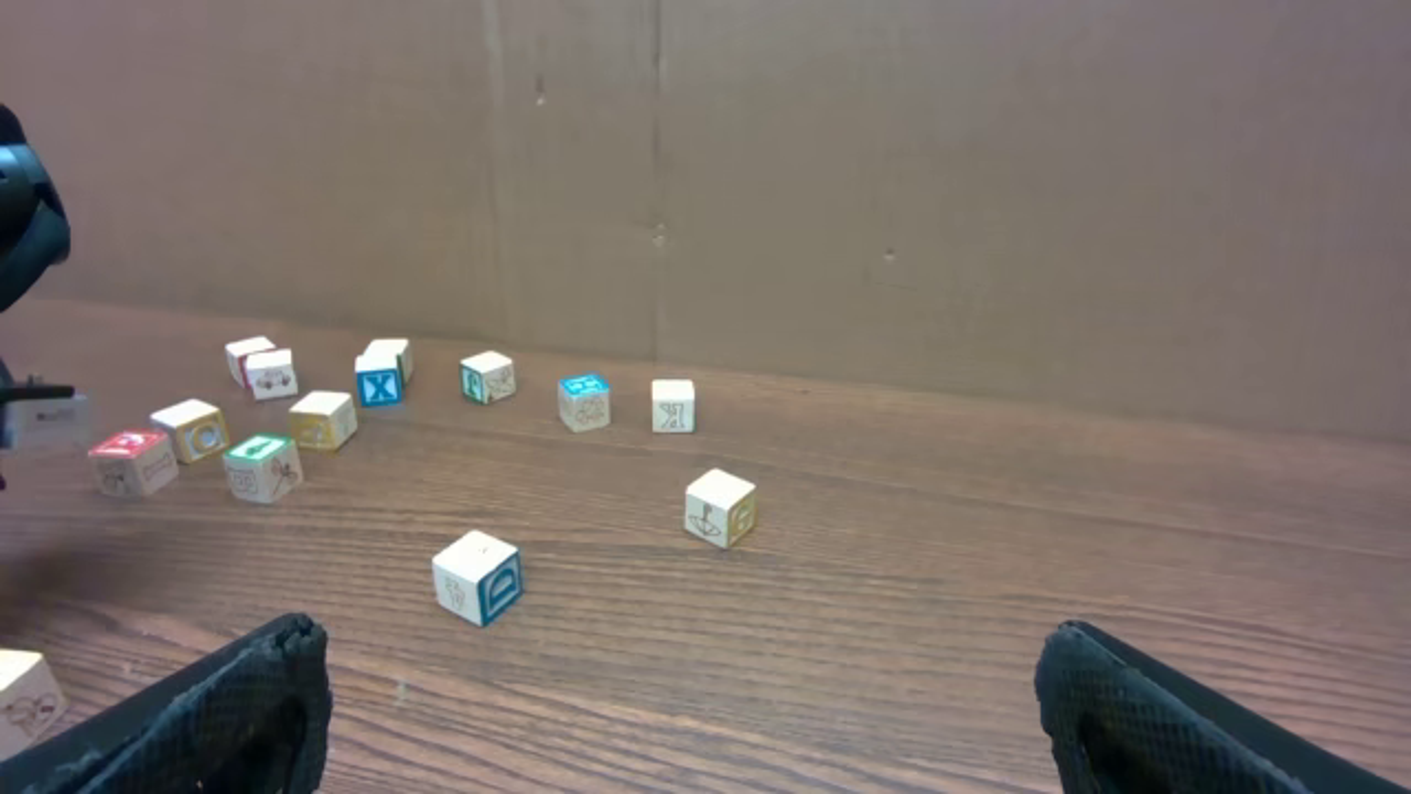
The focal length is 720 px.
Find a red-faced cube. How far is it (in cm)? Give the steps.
Pixel: (133, 459)
Edge pixels: (124, 431), (143, 494)
Size in the image = sqrt((143 - 124)^2 + (494 - 431)^2) = 66 px
Real size: about 4.1 cm
Distance = focal length * real size / size in the image = 720 * 4.1 / 66 = 44.7 cm
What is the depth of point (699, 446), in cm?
51.4
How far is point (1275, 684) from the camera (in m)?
0.328
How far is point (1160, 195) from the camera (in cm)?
51.6
